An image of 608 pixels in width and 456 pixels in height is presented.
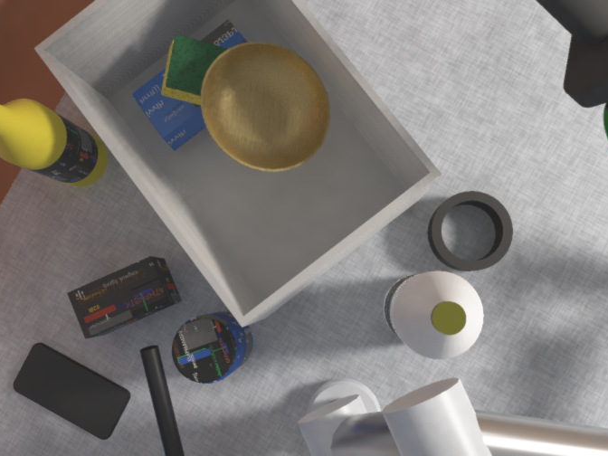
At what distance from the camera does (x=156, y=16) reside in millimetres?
909

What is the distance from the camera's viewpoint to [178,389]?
3.224ft

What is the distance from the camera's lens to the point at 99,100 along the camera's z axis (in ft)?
3.023

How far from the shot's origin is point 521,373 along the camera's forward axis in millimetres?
959

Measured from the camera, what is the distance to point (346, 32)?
100.8cm

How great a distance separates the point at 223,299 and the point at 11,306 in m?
0.398

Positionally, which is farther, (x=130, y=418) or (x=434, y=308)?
(x=130, y=418)

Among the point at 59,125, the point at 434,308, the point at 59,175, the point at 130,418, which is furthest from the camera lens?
the point at 130,418

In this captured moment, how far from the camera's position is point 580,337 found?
0.958m

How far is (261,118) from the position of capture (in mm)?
894

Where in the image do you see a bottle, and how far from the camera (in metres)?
[37,138], 0.808 metres

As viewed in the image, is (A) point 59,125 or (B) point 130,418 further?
(B) point 130,418

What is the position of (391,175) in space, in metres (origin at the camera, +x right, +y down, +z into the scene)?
(0.116, -0.069, 0.986)

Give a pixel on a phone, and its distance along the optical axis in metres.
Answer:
[71,391], 0.982 metres

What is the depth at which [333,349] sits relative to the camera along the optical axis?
3.199ft

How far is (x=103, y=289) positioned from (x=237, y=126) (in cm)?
26.6

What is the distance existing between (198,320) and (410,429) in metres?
0.315

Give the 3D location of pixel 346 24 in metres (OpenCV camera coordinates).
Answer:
(0.059, -0.277, 1.009)

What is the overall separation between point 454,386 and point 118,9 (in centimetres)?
55.1
